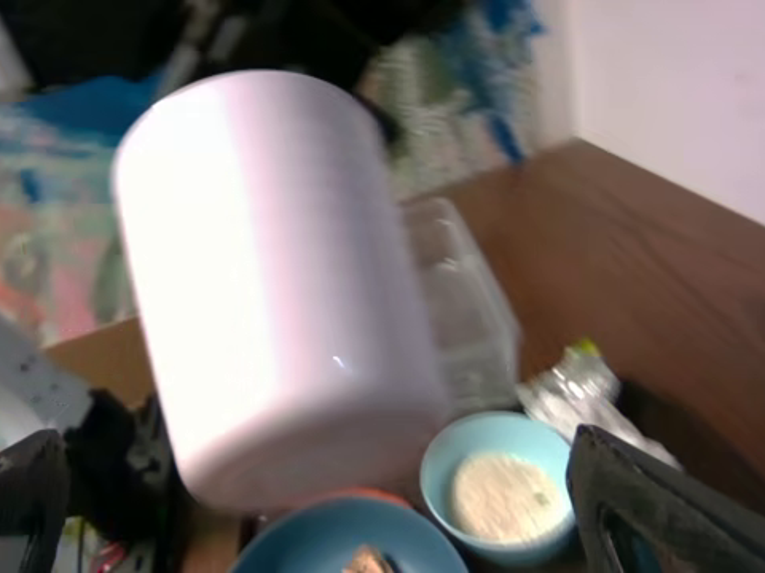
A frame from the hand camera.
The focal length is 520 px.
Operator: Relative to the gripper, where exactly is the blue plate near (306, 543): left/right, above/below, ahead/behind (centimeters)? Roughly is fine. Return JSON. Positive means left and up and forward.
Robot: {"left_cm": 1, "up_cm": -30, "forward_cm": 22}
